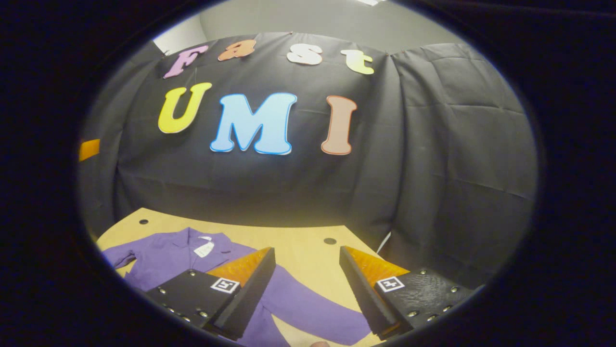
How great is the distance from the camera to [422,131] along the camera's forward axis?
550 mm

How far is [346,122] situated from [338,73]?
31.9 cm

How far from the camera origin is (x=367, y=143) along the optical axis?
673mm

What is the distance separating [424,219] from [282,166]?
2.222 feet

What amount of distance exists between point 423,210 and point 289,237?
59.4 centimetres

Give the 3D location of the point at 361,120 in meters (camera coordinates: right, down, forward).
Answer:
(0.251, -0.307, 0.662)

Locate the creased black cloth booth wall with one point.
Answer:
[447, 159]

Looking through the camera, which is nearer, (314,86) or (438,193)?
(438,193)

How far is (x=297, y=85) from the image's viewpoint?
22.96 inches

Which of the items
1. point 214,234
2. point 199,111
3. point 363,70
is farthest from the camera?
point 363,70

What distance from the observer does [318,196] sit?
2.237ft

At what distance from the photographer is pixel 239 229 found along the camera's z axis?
1.861ft

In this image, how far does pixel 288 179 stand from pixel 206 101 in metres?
0.580

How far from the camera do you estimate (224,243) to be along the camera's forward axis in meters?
0.432

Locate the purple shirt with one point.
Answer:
(192,255)

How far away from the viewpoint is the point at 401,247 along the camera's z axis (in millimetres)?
608

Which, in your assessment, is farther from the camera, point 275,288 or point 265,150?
point 265,150

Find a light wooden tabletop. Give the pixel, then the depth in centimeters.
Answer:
(308, 243), 53.2 centimeters

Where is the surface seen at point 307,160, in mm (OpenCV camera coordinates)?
(-5, -81, 632)

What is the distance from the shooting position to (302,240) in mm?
549
